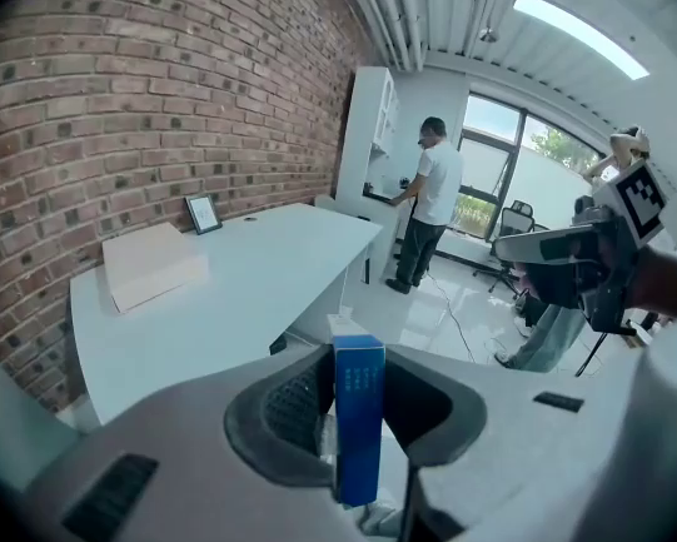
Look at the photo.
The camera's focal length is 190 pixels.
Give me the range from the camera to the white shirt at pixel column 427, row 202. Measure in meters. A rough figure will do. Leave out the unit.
1.35
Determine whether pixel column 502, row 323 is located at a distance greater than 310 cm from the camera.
No
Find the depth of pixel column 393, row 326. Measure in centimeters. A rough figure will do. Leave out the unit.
140
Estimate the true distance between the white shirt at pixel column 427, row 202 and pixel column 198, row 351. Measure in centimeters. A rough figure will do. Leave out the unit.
159
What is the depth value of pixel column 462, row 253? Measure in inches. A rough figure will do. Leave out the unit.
101
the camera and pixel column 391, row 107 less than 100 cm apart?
No
